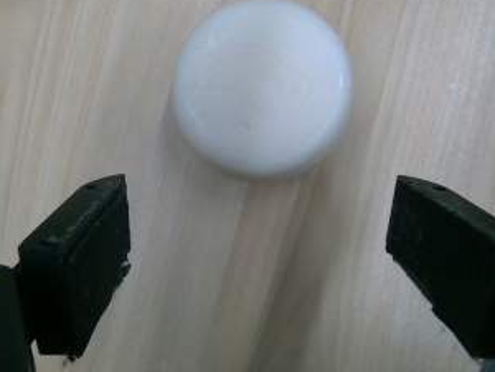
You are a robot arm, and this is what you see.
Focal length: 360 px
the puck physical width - 6.2cm.
